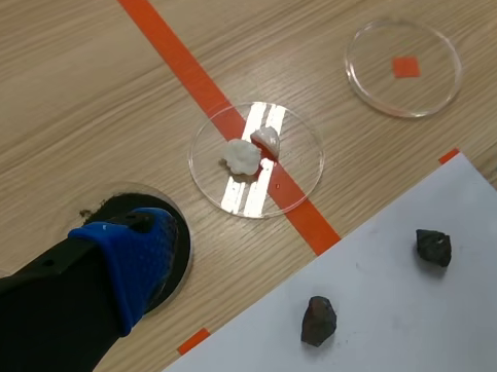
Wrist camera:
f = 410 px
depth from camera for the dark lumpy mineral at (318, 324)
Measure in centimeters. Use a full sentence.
The z-distance from the camera to the dark lumpy mineral at (318, 324) is 23 centimeters.
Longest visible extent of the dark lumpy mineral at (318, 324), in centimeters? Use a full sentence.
Judging from the image, the dark lumpy mineral at (318, 324) is about 3 centimeters long.
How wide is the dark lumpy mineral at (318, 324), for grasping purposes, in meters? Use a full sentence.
A grasp on the dark lumpy mineral at (318, 324) requires a jaw opening of about 0.02 meters.
